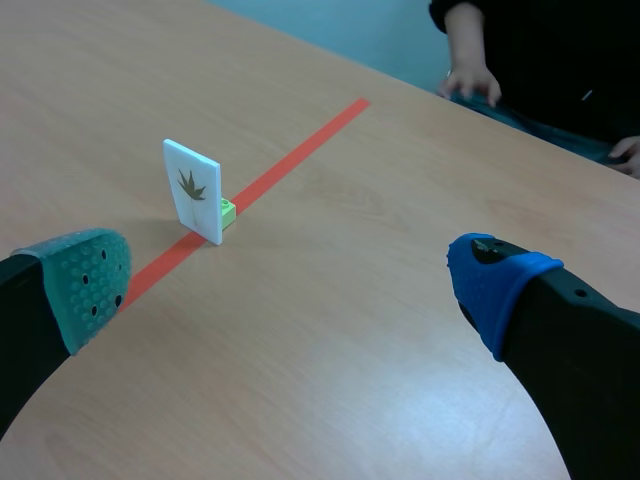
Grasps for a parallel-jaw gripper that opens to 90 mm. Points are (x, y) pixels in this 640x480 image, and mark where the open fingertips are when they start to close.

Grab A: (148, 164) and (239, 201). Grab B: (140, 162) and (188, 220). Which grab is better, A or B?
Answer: A

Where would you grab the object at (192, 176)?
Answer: [[158, 163], [230, 200]]

